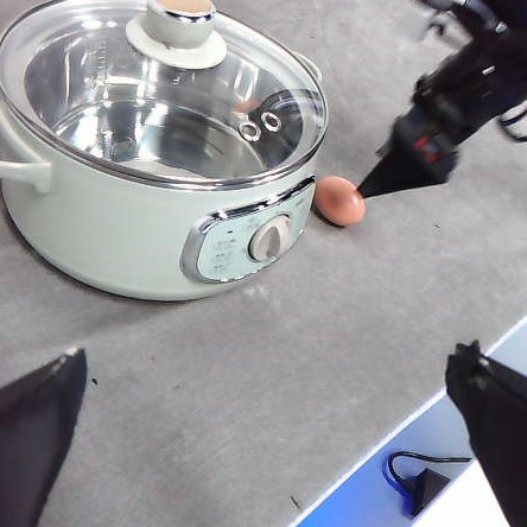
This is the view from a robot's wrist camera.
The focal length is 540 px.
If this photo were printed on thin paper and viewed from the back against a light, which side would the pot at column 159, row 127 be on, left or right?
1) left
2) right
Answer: 2) right
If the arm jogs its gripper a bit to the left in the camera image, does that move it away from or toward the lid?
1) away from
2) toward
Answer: 2) toward
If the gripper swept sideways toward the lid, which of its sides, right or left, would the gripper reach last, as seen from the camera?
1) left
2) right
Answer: 1) left
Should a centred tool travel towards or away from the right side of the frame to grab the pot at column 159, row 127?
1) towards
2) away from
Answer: 2) away from
